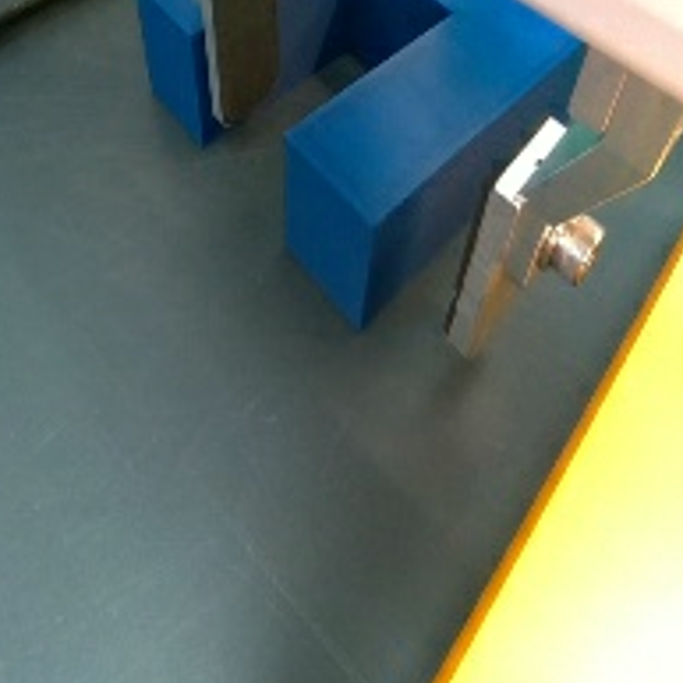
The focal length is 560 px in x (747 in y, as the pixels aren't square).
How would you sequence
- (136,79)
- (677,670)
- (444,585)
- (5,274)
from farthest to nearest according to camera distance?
(136,79) → (5,274) → (444,585) → (677,670)

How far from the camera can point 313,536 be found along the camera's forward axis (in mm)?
120

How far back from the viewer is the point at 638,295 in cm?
15.8

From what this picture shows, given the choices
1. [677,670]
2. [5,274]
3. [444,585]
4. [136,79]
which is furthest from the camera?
[136,79]

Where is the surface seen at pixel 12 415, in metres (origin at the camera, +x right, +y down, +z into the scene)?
(-0.077, 0.013, 0.125)

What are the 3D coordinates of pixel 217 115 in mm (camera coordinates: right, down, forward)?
(-39, -54, 172)

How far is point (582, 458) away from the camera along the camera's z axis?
9.1 cm

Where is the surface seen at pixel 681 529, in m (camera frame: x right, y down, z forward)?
(0.051, 0.021, 0.087)

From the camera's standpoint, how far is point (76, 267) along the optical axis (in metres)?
0.145

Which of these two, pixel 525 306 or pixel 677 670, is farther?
pixel 525 306

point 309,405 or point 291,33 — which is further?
point 291,33

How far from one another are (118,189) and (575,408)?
133mm

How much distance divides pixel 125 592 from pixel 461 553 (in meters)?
0.070

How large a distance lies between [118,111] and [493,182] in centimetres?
12.3

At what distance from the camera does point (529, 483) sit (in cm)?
13.0

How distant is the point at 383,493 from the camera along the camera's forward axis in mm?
125

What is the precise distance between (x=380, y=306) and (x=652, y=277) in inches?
3.16

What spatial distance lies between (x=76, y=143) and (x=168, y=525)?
0.101 meters

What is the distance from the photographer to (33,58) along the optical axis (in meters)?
0.182

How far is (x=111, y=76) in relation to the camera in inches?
7.13

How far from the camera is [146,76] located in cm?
18.3

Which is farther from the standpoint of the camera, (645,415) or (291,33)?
(291,33)

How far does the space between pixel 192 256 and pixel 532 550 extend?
0.104m
